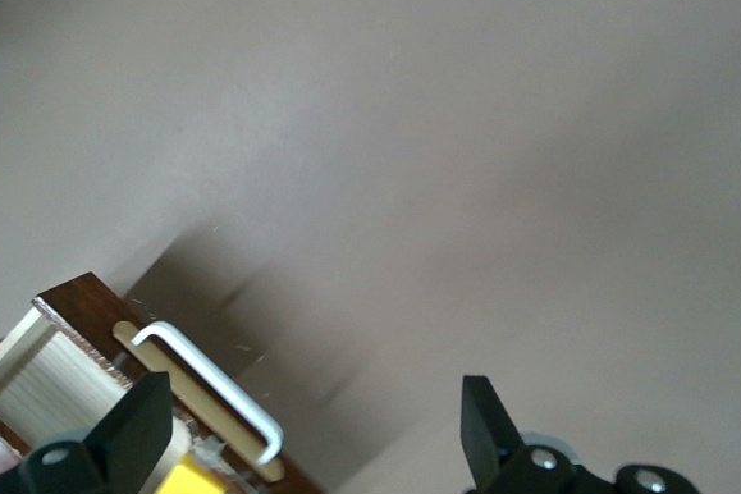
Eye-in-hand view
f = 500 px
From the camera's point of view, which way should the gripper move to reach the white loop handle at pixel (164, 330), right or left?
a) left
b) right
a
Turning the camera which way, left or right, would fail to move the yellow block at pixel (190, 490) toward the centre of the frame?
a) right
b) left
a
